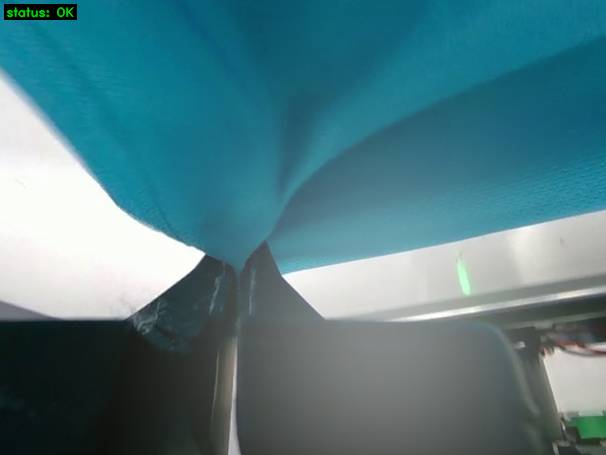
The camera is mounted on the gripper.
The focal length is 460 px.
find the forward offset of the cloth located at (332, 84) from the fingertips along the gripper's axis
17mm.
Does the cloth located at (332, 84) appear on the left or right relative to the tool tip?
Right.
